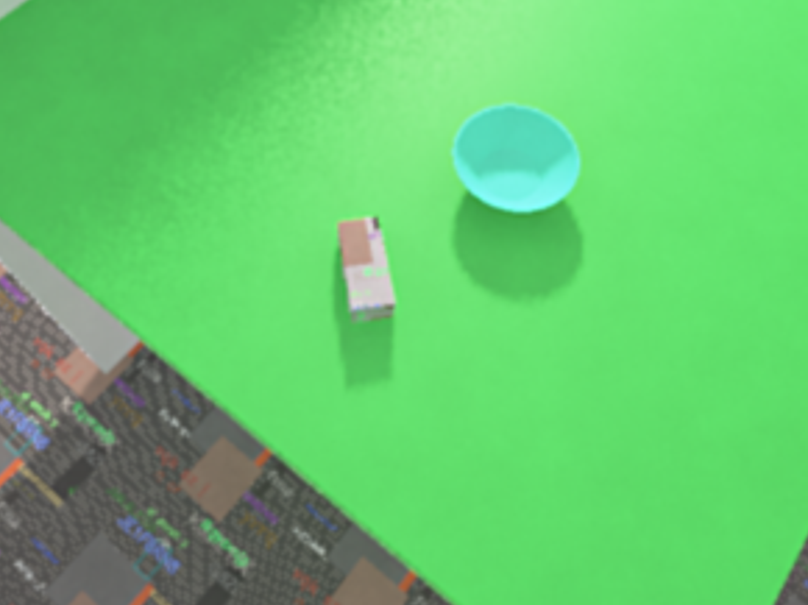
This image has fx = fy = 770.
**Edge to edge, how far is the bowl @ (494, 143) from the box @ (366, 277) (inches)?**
4

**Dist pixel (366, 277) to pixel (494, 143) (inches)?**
9

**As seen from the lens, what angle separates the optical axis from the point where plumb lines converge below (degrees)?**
24

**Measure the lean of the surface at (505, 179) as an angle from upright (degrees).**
89

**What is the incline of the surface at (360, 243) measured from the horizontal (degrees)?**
0

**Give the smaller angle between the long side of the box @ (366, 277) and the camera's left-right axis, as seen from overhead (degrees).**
79

